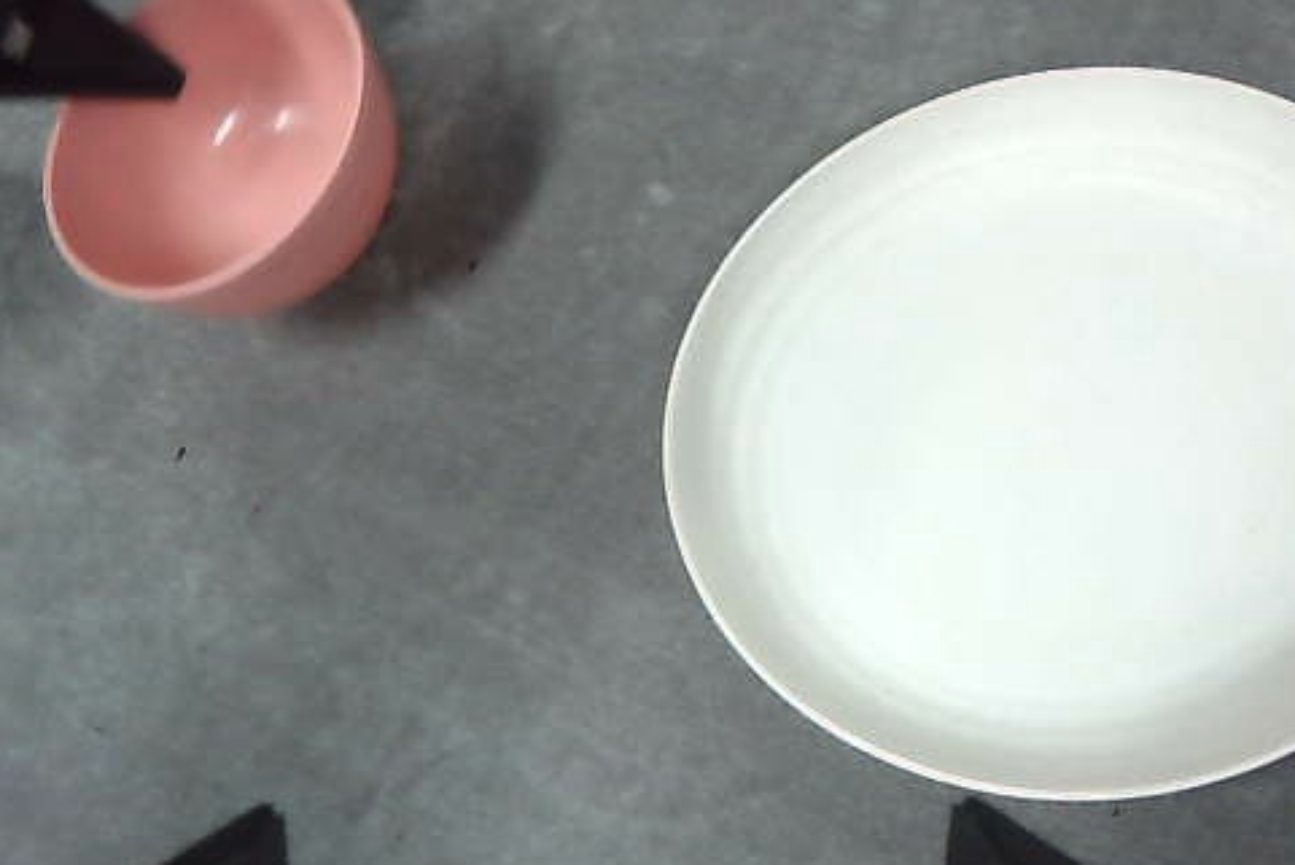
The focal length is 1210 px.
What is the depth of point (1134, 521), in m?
0.310
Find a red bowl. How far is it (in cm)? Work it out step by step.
Position in the image: (232, 136)
Opposite edges: (52, 134), (397, 134)
Size in pixels = 397 - 52 = 345 px
Real size ~ 11.7 cm
Depth = focal length * real size / size in pixels = 1210 * 11.7 / 345 = 41.0 cm
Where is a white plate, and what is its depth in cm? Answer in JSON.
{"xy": [1067, 424], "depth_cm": 32.6}
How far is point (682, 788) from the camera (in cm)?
32.8
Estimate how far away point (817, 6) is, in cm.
40.8
